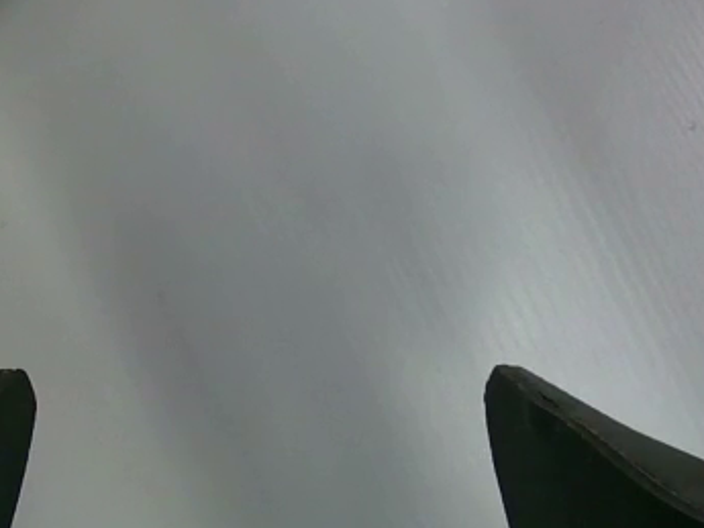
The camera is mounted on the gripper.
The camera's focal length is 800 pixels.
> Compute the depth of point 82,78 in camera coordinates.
12.8 inches
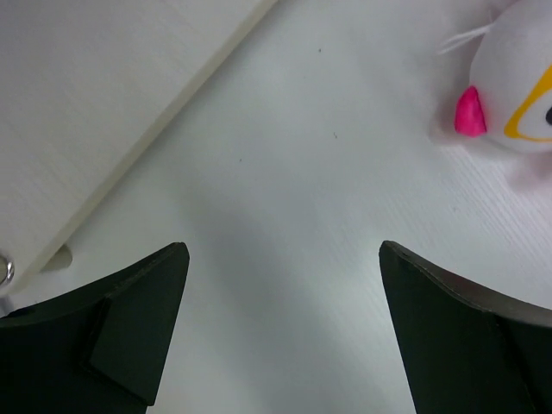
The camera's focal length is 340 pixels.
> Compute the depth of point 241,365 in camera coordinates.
11.8 inches
